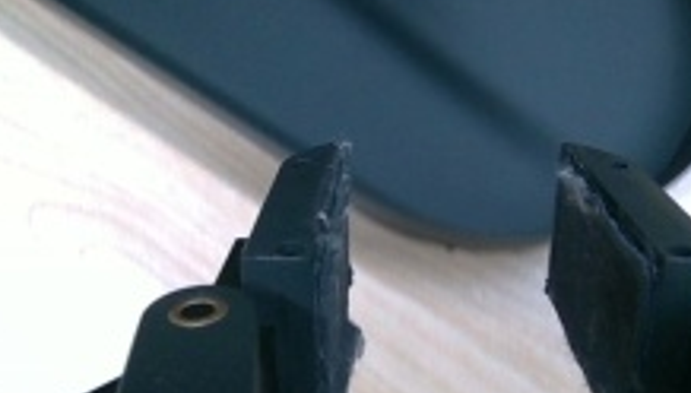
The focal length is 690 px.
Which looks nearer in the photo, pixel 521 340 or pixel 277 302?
pixel 277 302

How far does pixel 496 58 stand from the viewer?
22.3 cm

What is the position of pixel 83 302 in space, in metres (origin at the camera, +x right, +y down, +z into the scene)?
(-0.078, 0.032, 0.214)

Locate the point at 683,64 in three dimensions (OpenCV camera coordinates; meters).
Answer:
(0.113, -0.044, 0.220)

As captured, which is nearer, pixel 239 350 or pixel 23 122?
pixel 239 350

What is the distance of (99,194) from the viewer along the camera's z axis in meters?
0.221

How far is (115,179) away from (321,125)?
6.7cm

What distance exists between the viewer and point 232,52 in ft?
0.745

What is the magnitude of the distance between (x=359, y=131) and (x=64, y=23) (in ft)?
0.343

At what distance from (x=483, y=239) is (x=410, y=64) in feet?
0.224

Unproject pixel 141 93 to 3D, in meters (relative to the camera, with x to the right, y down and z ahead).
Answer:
(-0.066, -0.034, 0.227)

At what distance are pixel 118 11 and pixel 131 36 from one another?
0.034 ft

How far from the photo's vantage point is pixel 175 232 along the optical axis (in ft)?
0.713

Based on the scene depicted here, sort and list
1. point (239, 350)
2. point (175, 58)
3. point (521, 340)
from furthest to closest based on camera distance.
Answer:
point (175, 58)
point (521, 340)
point (239, 350)

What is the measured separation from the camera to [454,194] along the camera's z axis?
0.704 feet

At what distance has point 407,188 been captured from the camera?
21.6 centimetres

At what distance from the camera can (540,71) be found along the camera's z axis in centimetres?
22.2

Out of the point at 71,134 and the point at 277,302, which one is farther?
the point at 71,134

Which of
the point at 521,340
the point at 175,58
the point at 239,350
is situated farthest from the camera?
the point at 175,58

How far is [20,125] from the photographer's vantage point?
0.742ft

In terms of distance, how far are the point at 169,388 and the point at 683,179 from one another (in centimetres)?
20.0

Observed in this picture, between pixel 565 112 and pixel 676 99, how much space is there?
0.038 meters

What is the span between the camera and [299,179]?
9.4 cm
